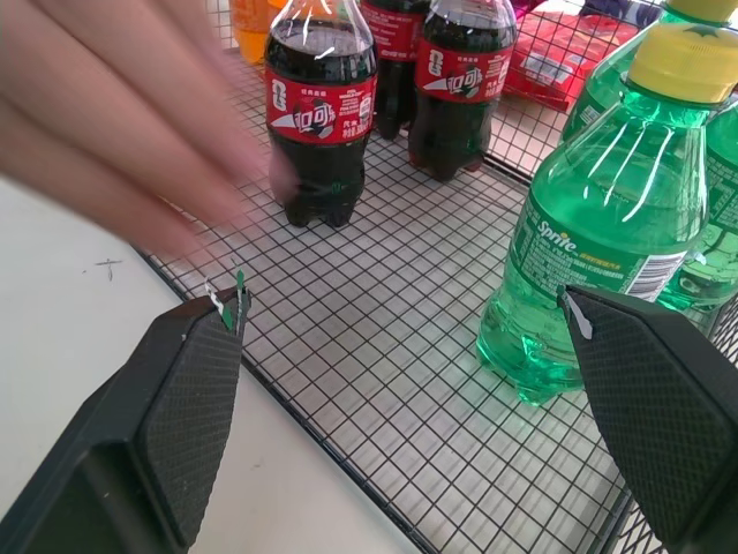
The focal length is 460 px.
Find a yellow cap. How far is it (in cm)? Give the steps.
Location: (688, 60)
Opposite edges: (679, 99), (691, 23)
Size in the image = sqrt((691 - 679)**2 + (99 - 23)**2) = 77 px
Real size ~ 2.2 cm
Distance = focal length * real size / size in the image = 460 * 2.2 / 77 = 13.1 cm
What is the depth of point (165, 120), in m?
0.113
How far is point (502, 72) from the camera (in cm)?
30.1
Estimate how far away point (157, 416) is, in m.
0.060
